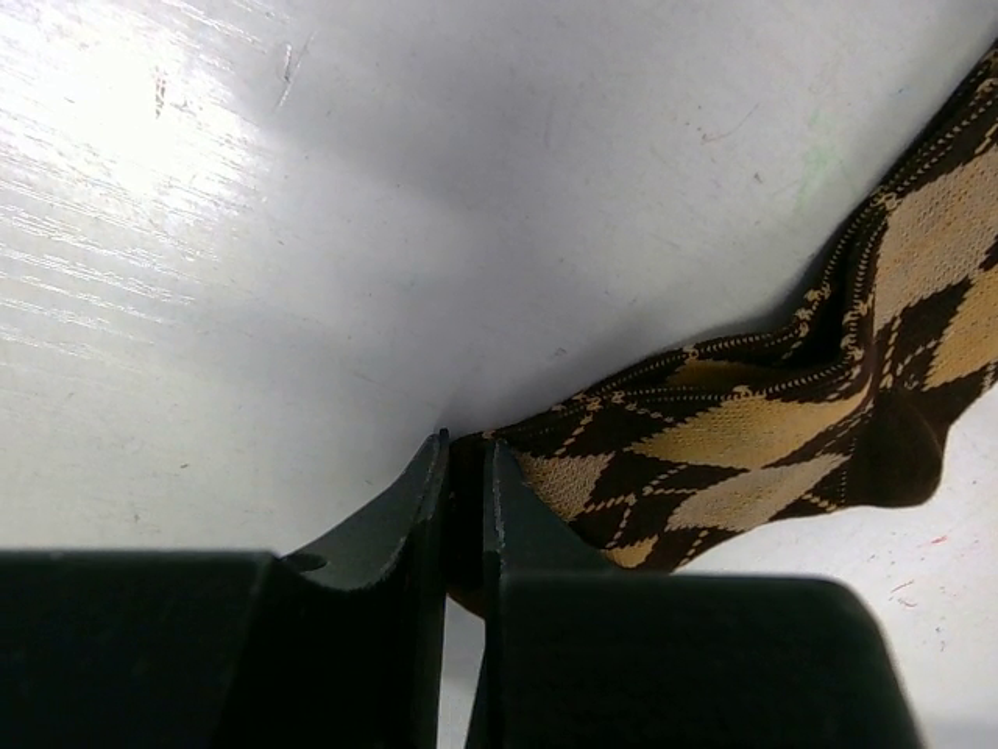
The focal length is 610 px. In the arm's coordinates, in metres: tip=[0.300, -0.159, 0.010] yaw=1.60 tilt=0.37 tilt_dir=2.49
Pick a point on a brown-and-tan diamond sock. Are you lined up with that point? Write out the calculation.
Brown-and-tan diamond sock: pixel (719, 437)
Going straight down, the gripper lands at: (468, 439)
Gap right in the picture ~ 0.059 m
Gap up in the picture ~ 0.003 m
Picture right, in the arm's axes = (cos(yaw), sin(yaw)) = (cos(1.60), sin(1.60)) = (-0.029, 1.000)
Picture up, in the arm's axes = (-sin(yaw), cos(yaw)) = (-1.000, -0.029)
Move = gap right * picture right + gap up * picture up = 0.059 * (-0.029, 1.000) + 0.003 * (-1.000, -0.029) = (-0.005, 0.059) m
Goal = tip + move = (0.300, -0.159) + (-0.005, 0.059) = (0.295, -0.100) m
Distance to move = sqrt((-0.005)**2 + 0.059**2) = 0.059 m
Lined up (within 0.02 m)? 0.059 >= 0.02, so no
